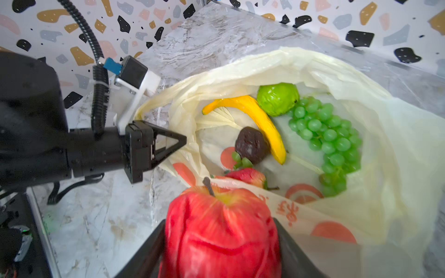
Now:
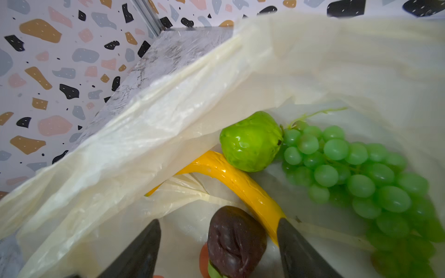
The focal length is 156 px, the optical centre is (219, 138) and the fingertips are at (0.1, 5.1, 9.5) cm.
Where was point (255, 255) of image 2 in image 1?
[263, 154]
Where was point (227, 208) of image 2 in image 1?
[253, 126]
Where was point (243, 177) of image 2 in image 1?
[265, 115]
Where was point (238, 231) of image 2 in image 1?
[258, 136]
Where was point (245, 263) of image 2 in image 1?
[258, 153]
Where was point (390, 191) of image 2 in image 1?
[343, 139]
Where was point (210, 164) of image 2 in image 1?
[244, 103]
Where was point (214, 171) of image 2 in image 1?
[246, 108]
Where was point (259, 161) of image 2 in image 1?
[280, 107]
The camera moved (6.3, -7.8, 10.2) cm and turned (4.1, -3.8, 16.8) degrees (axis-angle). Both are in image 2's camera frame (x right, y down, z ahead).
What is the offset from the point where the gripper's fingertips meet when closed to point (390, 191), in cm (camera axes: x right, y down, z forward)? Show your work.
Match in image 1: (343, 139)
Lens distortion: small
Without the rotation = (343, 139) rotated by (-4.1, 3.8, -16.8) degrees = (356, 111)
Parallax in y = 111 − 191 = -80 px
Pixels from centre = 111 − 138 = -27 px
Depth = (focal length × move down − pixels from centre × move ahead) ÷ parallax = (156 × (-7.8) − (-27) × 10.2) ÷ (-80) = (-1216.8 − (-275.4)) ÷ (-80) = -941.4 ÷ (-80) = 11.8 cm
Right of the camera ≈ 13.0 cm
Down from the camera ≈ 3.8 cm
From the fingertips = (right, down, depth) − fingertips = (13.0, 3.8, 11.8) − (0.1, 5.1, 9.5) = (12.9, -1.3, 2.3) cm
Is that point where the fingertips would close? no
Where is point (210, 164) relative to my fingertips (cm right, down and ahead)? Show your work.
Match in image 1: (244, 103)
Lens distortion: small, but non-square pixels can throw off triangulation
Depth ≈ 19.6 cm
Right of the camera ≈ -1.1 cm
Down from the camera ≈ 3.0 cm
From the fingertips = (right, down, depth) − fingertips = (-1.1, 3.0, 19.6) − (0.1, 5.1, 9.5) = (-1.2, -2.1, 10.1) cm
Is that point where the fingertips would close? no
